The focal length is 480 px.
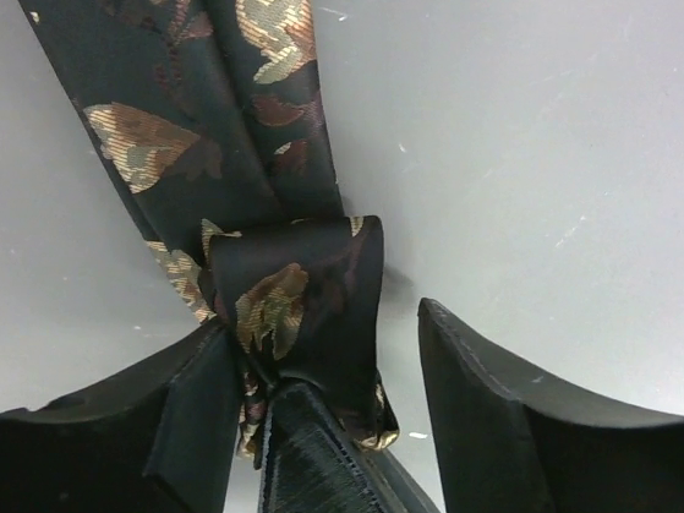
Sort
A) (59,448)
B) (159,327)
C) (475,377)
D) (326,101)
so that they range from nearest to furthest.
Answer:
(59,448) < (475,377) < (326,101) < (159,327)

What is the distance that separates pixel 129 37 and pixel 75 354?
10.6cm

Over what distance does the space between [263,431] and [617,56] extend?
0.130 metres

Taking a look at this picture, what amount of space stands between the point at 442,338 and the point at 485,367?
0.075 ft

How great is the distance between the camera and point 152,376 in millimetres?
86

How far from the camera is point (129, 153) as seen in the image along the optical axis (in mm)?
99

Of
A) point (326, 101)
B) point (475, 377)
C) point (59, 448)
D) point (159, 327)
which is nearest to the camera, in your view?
point (59, 448)

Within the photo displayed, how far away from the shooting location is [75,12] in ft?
0.271

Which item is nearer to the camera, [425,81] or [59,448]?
[59,448]

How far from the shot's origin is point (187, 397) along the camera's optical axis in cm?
8.7

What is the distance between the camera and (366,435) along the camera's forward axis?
0.446 feet

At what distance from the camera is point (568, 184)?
13.6 centimetres

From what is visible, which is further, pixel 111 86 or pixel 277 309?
pixel 277 309

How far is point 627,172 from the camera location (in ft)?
0.447

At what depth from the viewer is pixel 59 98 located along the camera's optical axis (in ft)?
0.339

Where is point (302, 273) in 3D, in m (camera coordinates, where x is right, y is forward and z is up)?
(-0.009, 0.114, -0.004)

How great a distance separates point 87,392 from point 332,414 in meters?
0.067

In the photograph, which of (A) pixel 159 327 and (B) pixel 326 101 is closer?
(B) pixel 326 101

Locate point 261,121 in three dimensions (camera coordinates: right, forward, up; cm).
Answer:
(-1.8, 10.5, 3.0)

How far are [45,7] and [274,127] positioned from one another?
0.047 m

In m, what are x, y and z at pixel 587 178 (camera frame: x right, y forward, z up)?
(0.069, 0.136, 0.022)

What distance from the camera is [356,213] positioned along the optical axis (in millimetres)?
132
